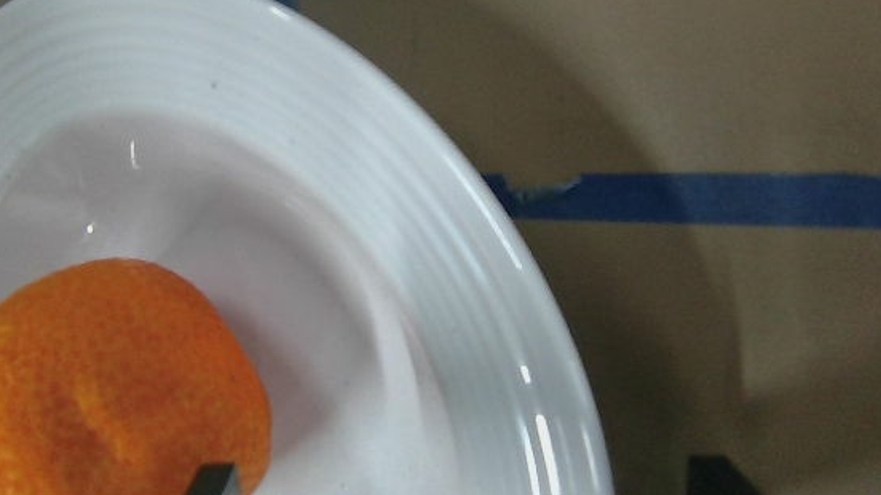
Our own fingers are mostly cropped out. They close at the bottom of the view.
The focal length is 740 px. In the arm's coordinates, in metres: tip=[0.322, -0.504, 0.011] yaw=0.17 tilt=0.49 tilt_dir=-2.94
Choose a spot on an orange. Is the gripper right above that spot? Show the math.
Orange: at (79, 404)
Spot straight below the gripper: (458, 476)
Offset right in the image ~ -0.065 m
Offset up in the image ~ 0.020 m
Image right, in the arm's axes = (cos(yaw), sin(yaw)) = (cos(0.17), sin(0.17)) = (0.986, 0.169)
Image up, in the arm's axes = (-sin(yaw), cos(yaw)) = (-0.169, 0.986)
Move = offset right * image right + offset up * image up = -0.065 * (0.986, 0.169) + 0.020 * (-0.169, 0.986) = (-0.067, 0.009) m
Goal = tip + move = (0.322, -0.504) + (-0.067, 0.009) = (0.255, -0.495) m
Length of the move = sqrt((-0.067)**2 + 0.009**2) = 0.068 m
Lined up (within 0.02 m)? 0.068 >= 0.02, so no
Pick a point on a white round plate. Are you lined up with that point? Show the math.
White round plate: at (165, 117)
Spot straight below the gripper: (458, 476)
Offset right in the image ~ -0.063 m
Offset up in the image ~ 0.078 m
Image right, in the arm's axes = (cos(yaw), sin(yaw)) = (cos(0.17), sin(0.17)) = (0.986, 0.169)
Image up, in the arm's axes = (-sin(yaw), cos(yaw)) = (-0.169, 0.986)
Move = offset right * image right + offset up * image up = -0.063 * (0.986, 0.169) + 0.078 * (-0.169, 0.986) = (-0.075, 0.066) m
Goal = tip + move = (0.322, -0.504) + (-0.075, 0.066) = (0.247, -0.438) m
Length of the move = sqrt((-0.075)**2 + 0.066**2) = 0.100 m
Lined up (within 0.02 m)? 0.100 >= 0.02, so no
